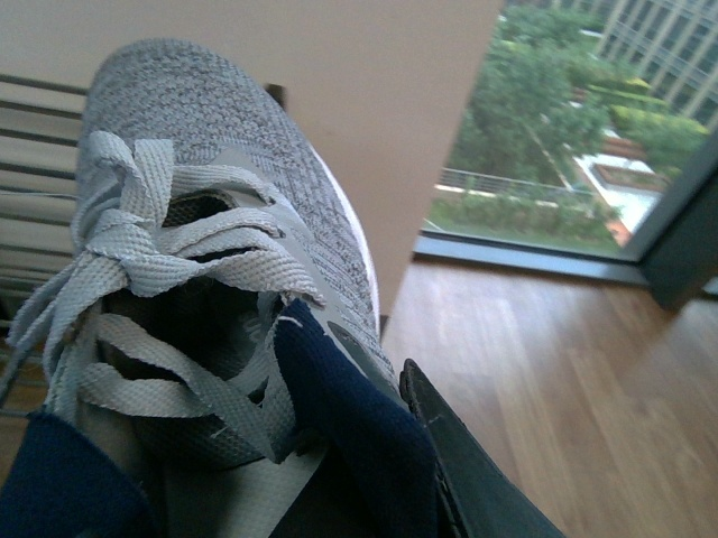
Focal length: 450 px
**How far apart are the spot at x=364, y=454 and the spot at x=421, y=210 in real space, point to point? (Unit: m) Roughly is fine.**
0.63m.

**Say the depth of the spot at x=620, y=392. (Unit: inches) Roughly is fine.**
36in.

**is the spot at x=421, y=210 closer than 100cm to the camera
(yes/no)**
Yes.

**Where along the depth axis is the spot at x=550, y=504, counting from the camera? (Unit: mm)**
719mm.

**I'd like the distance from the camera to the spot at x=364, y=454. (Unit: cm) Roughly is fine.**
7cm.

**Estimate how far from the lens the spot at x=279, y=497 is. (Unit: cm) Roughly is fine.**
8cm.

